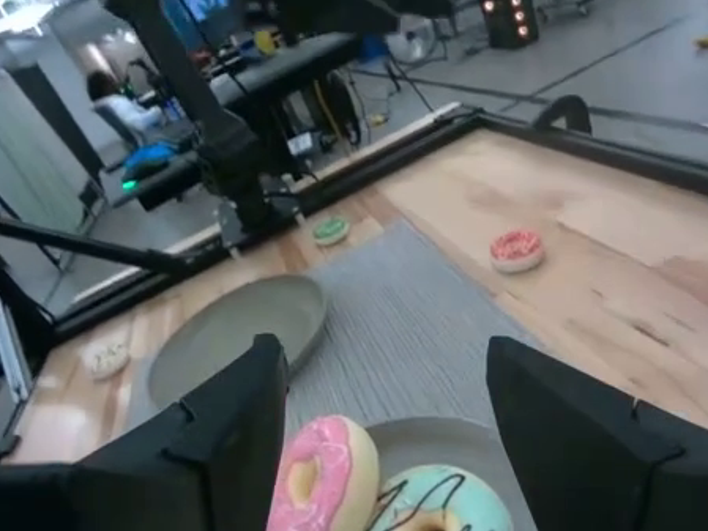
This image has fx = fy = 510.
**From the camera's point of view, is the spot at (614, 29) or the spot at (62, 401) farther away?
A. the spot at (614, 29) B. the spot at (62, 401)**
A

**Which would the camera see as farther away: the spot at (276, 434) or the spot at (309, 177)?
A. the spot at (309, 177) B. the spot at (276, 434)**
A

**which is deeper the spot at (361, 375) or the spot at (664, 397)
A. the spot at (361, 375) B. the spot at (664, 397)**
A

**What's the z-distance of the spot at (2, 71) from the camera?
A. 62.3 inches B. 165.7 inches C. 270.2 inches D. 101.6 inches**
B

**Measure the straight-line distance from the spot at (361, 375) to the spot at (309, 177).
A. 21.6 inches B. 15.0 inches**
A

